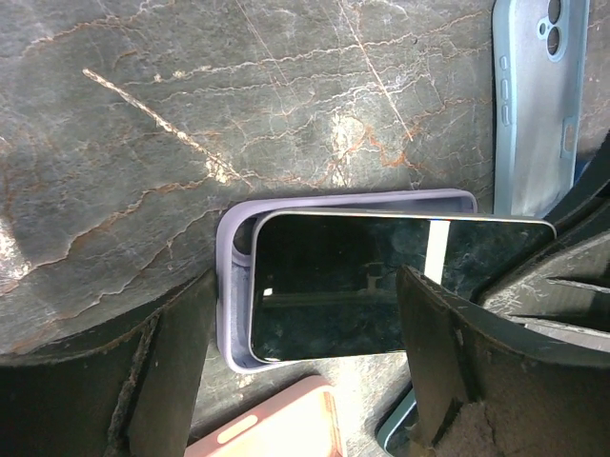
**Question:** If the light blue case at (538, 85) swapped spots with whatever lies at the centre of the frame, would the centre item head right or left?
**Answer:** right

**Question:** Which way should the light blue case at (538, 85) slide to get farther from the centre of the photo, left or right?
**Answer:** right

